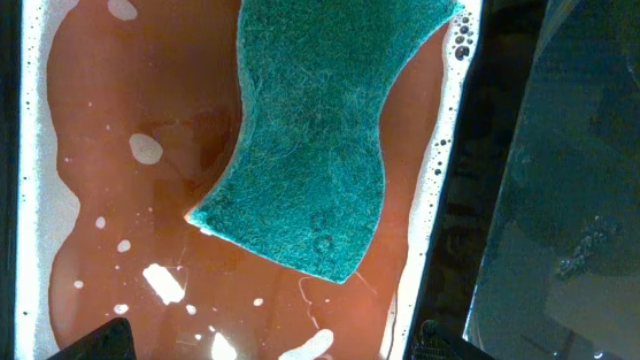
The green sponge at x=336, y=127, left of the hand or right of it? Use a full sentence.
The green sponge at x=336, y=127 lies to the gripper's right.
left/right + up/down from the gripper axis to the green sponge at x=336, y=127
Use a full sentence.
The in-plane displacement from the gripper axis to the green sponge at x=336, y=127 amounts to 22 millimeters right and 41 millimeters up.
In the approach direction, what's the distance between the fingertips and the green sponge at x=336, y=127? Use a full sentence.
Counting only the direction the gripper points, the green sponge at x=336, y=127 is ahead of the jaw tips by 57 millimeters.
